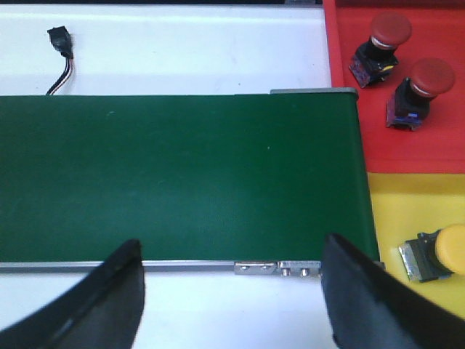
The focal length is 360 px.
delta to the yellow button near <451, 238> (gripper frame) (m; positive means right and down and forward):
0.158, 0.071, 0.133
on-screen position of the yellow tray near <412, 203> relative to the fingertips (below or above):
above
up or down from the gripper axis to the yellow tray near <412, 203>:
down
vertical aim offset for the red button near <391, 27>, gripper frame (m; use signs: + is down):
-0.074
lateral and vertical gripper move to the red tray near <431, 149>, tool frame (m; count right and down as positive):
0.202, 0.043
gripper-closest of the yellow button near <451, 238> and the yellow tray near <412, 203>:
yellow button
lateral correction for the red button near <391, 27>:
right
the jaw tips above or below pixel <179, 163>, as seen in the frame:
below
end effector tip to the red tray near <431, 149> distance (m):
0.330
